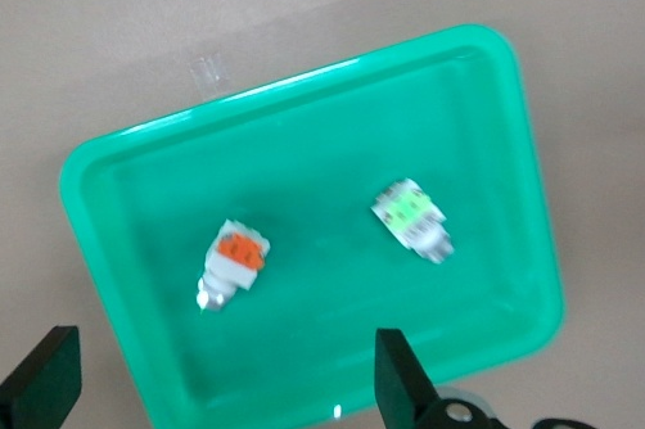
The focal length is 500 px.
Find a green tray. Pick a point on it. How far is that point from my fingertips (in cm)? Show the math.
Where the fingertips would meet: pixel (229, 339), depth ≈ 16.4 cm
Green tray: pixel (292, 157), depth ≈ 37.6 cm
Forward = object depth - fingertip depth = 37.6 - 16.4 = 21.2 cm
Right of the fingertips ≈ 3.4 cm
Down from the fingertips ≈ -5.7 cm
Straight-line distance = √(forward² + right² + down²) = √(21.2² + 3.4² + (-5.7)²) = 22.2 cm
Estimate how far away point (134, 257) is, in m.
0.38
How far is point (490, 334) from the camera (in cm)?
39.7
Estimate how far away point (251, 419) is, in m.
0.39
